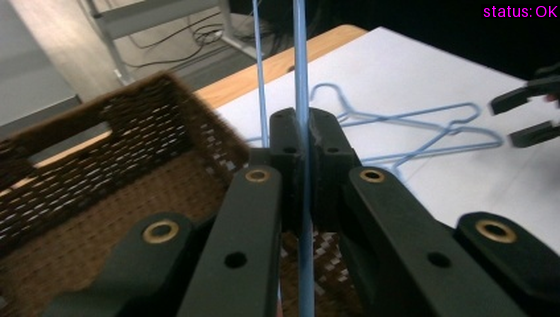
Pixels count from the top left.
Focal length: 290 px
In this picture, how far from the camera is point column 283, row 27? 1974 millimetres.
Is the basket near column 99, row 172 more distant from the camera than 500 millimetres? No.
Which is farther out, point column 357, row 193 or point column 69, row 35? Point column 69, row 35, by depth.
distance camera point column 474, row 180 Somewhere near 375 millimetres.
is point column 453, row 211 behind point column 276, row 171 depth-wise Yes.
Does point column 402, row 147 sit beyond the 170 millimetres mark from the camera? Yes.
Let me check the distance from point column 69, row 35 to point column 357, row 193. About 2743 millimetres apart.
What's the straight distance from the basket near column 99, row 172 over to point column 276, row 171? Around 355 millimetres, point to point.
